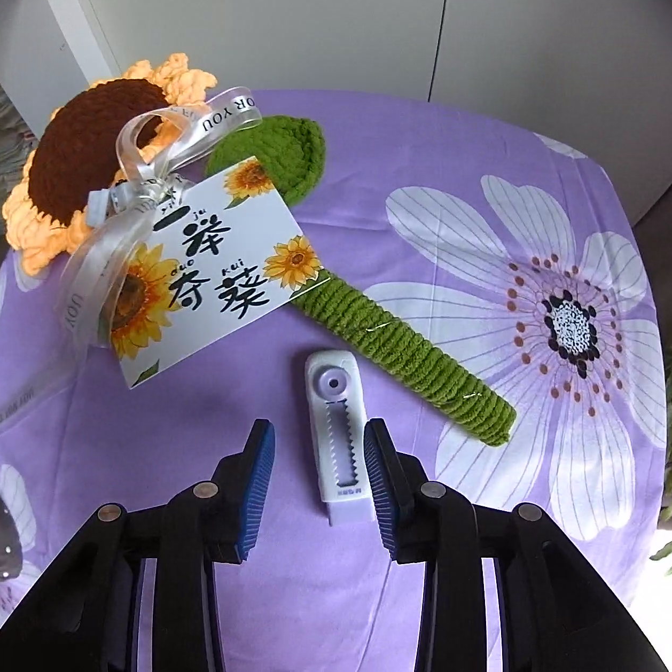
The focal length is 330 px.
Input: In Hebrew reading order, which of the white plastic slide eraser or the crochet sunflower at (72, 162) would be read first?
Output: the white plastic slide eraser
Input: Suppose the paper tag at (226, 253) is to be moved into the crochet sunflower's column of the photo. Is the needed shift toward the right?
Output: no
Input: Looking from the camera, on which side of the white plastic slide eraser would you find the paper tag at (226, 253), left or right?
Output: left
